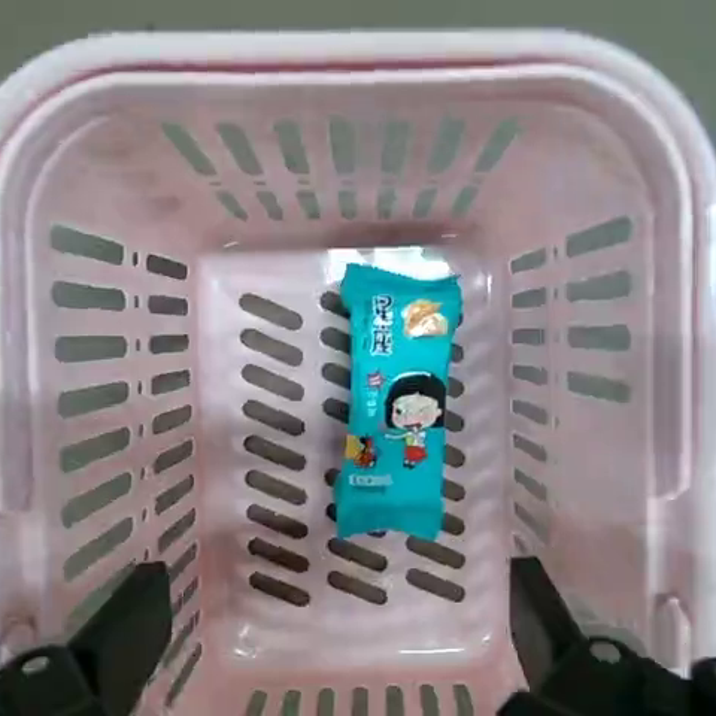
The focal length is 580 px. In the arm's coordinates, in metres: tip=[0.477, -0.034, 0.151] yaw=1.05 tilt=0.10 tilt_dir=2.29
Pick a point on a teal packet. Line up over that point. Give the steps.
Teal packet: pixel (396, 418)
Where the gripper would land: (351, 472)
Error right in the image ≈ 0.021 m
Error up in the image ≈ 0.024 m
Image right, in the arm's axes = (cos(yaw), sin(yaw)) = (cos(1.05), sin(1.05)) = (0.498, 0.867)
Image up, in the arm's axes = (-sin(yaw), cos(yaw)) = (-0.867, 0.498)
Move = error right × image right + error up × image up = 0.021 × (0.498, 0.867) + 0.024 × (-0.867, 0.498) = (-0.010, 0.030) m
New position = tip + move = (0.477, -0.034) + (-0.010, 0.030) = (0.467, -0.004) m
Distance to move = √((-0.010)² + 0.030²) = 0.032 m
Lined up before the move (within 0.02 m)? 0.032 ≥ 0.02, so no
